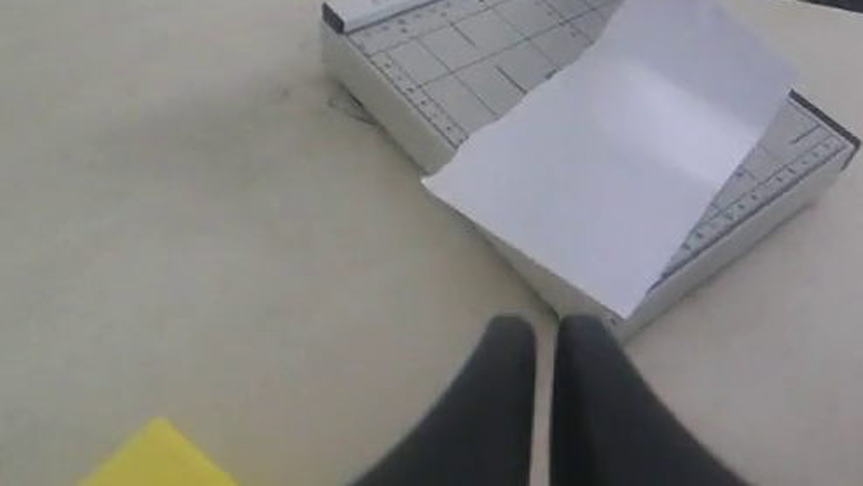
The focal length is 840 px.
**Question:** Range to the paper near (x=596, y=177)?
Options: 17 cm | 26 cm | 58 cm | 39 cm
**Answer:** 39 cm

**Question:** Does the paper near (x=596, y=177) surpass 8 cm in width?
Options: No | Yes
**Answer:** Yes

